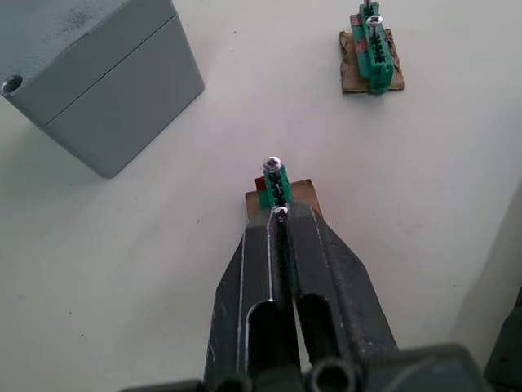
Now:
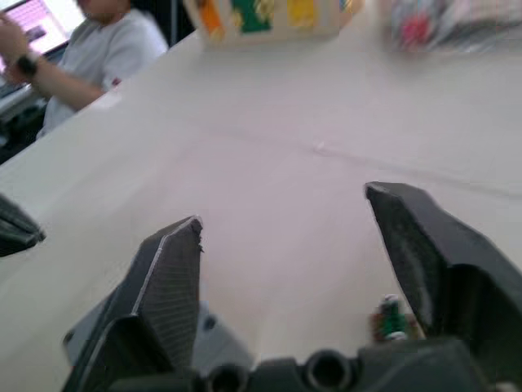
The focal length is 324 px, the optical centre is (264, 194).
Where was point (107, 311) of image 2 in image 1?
on the gripper
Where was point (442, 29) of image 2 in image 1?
out of view
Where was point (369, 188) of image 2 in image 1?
on the gripper
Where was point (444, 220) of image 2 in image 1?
on the gripper
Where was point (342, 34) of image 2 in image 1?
out of view
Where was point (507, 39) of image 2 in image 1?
out of view
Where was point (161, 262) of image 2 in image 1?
on the gripper
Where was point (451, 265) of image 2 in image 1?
on the gripper
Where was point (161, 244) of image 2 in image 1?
on the gripper
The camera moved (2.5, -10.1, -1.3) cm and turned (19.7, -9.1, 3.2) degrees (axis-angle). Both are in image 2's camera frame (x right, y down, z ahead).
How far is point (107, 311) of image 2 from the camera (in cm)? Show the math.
In image 1: it moves with the camera, so can't triangulate
Estimated depth ≈ 6.2 cm
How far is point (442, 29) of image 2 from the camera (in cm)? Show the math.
In image 1: out of view, so can't triangulate
Estimated depth ≈ 33.6 cm
